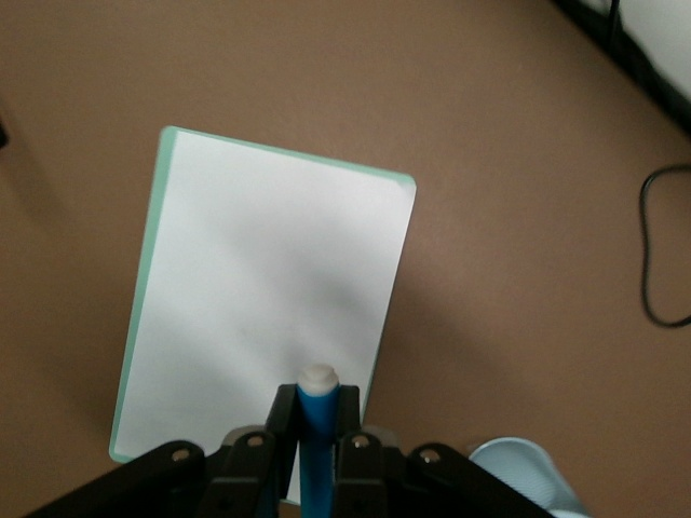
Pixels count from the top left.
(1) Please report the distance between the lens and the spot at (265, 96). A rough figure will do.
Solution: The depth of the spot at (265, 96) is 0.35 m.
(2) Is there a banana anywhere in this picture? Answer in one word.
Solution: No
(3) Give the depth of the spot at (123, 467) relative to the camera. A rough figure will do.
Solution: The distance between the lens and the spot at (123, 467) is 0.11 m.
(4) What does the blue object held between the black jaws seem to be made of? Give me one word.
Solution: Plastic
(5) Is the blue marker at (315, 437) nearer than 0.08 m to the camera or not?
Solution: No.
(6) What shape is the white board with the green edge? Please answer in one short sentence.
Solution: It is a rectangle with rounded corners.
